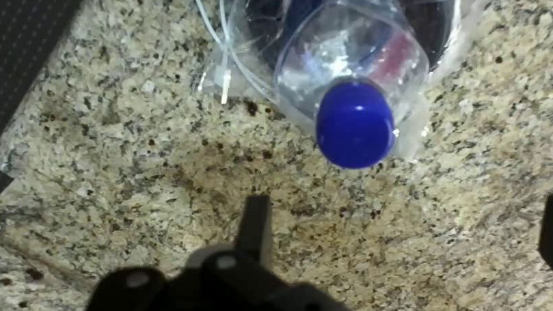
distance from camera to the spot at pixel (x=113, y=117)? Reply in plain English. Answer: Its depth is about 39.4 centimeters.
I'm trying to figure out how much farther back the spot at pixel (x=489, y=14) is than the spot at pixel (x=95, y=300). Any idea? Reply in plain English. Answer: Close to 23.0 centimeters.
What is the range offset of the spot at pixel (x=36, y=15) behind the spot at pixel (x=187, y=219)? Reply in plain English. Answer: Just about 78.7 centimeters.
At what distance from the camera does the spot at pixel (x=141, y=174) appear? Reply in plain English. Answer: Its depth is about 41.9 centimeters.
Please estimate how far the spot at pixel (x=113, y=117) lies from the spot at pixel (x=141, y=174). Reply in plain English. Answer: They're about 5.3 centimeters apart.
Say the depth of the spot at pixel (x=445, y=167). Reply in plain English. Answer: That's 39.8 centimeters.
